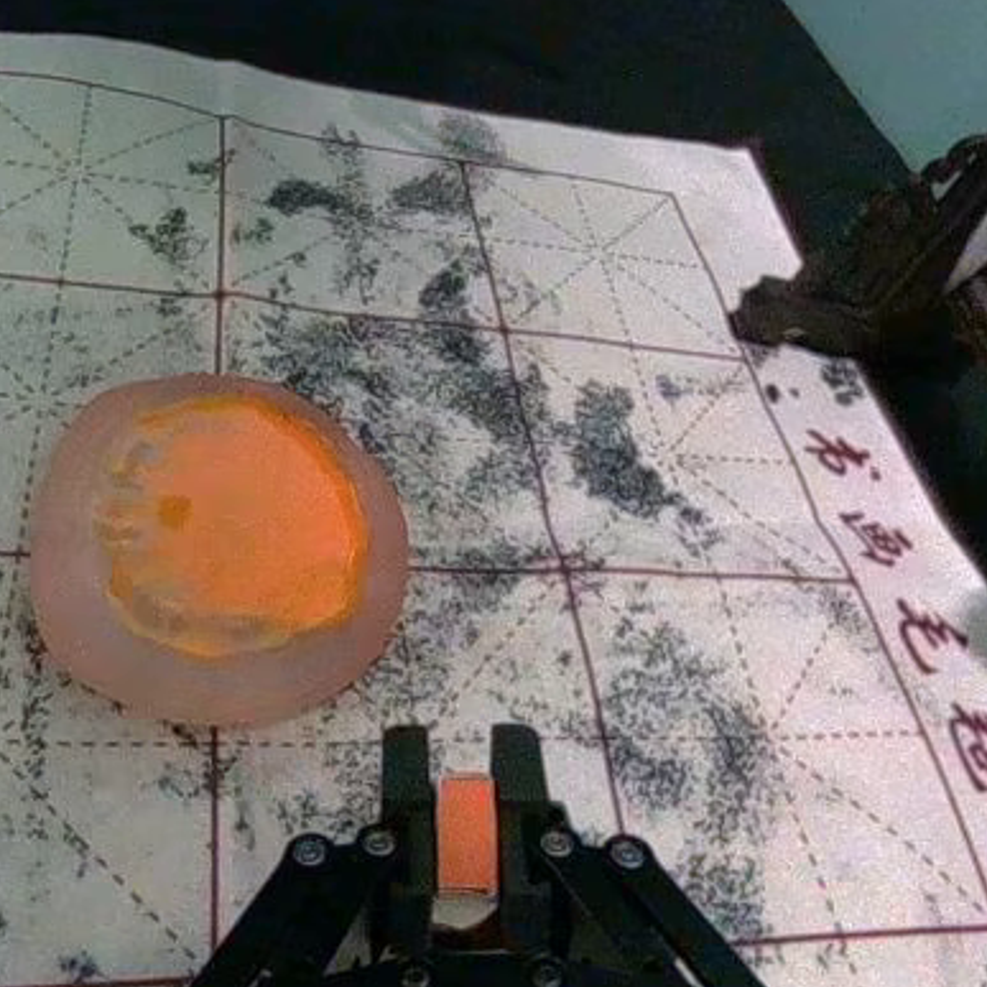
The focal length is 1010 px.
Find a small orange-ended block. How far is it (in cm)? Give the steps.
Pixel: (465, 804)
Endpoints: (464, 776), (469, 893)
Apparent size = √((469 − 464)² + (893 − 776)²) = 117 px
Physical size ≈ 1.7 cm
Distance = focal length × physical size / apparent size = 1010 × 1.7 / 117 = 14.7 cm
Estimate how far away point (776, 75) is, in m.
0.548
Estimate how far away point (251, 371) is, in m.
0.310
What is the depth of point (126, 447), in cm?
26.4
